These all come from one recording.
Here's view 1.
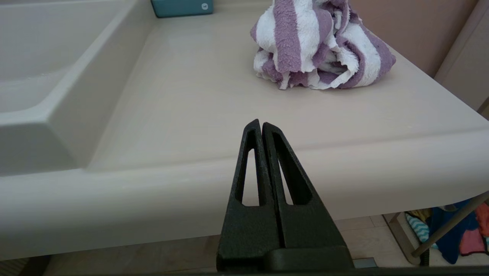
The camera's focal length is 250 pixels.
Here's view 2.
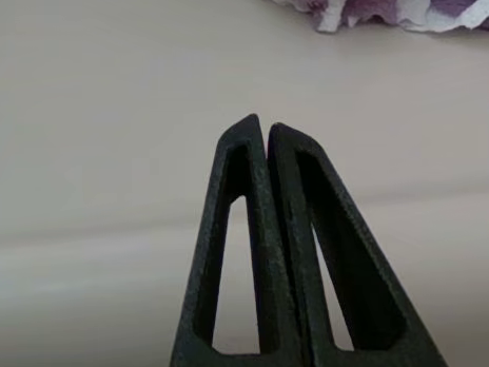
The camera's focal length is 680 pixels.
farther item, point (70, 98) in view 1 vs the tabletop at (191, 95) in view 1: tabletop at (191, 95) in view 1
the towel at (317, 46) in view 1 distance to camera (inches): 9.5
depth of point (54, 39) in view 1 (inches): 16.0
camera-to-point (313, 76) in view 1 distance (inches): 10.2
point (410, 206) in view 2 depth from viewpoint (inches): 7.8
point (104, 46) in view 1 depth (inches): 10.2
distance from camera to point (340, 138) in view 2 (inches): 8.9
